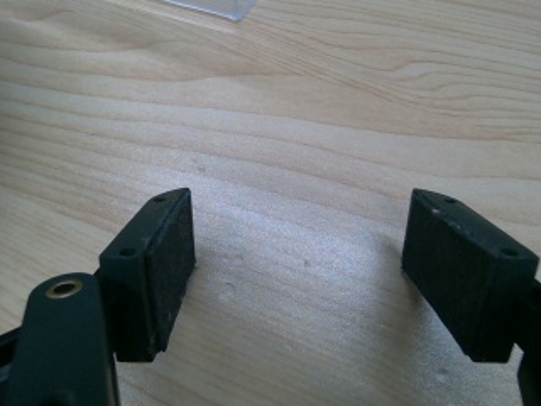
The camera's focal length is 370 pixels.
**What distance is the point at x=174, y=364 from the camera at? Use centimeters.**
~9.5 cm

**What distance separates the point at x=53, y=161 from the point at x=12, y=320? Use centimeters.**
~5.4 cm

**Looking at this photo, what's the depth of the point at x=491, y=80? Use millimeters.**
~149 mm

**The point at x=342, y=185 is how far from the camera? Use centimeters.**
~12.4 cm

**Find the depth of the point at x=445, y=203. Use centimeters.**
~8.5 cm

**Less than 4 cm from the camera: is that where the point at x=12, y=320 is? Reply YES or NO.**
NO

